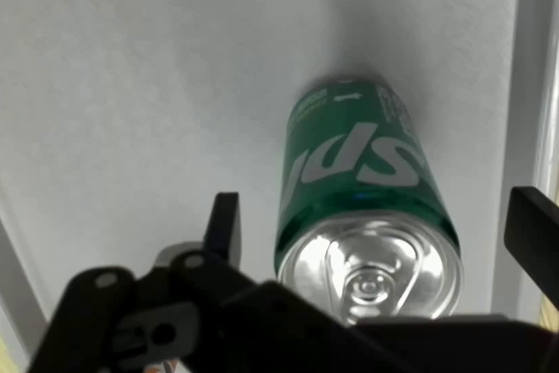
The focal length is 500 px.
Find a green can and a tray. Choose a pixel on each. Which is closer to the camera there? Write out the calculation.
Green can: at (368, 248), depth ≈ 13.9 cm
Tray: at (96, 47), depth ≈ 22.5 cm
Depths: 13.9 < 22.5
Answer: green can
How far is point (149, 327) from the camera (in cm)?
10.1
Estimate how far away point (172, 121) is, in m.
0.240
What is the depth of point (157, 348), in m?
0.103
